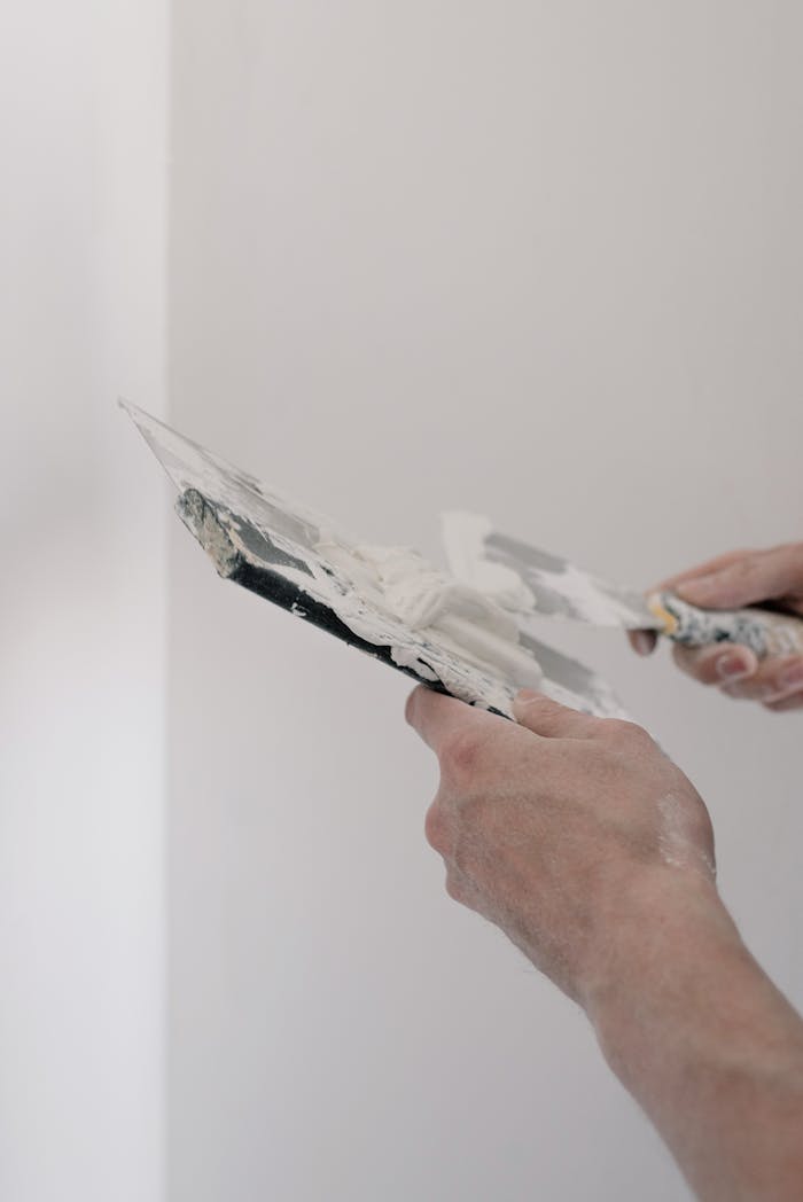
Please tell me whether the trowel blade at [540, 576] or the spot at pixel [739, 455] is farther from the camera. spot at pixel [739, 455]
how far apart the trowel blade at [540, 576] and the spot at pixel [685, 447]
Use centimeters. A rough figure will do. Digits only. 17
The spot at pixel [685, 447] and the spot at pixel [57, 45]: which one is nearer to the camera? spot at pixel [57, 45]
What depth does the camera see the spot at pixel [190, 842] at in centimeters? A rough figure will do. Digits only. 85
Length of the straight line joining the spot at pixel [190, 842] and the spot at pixel [739, 455] in centimeters? A rough figure will do. Digits only. 36
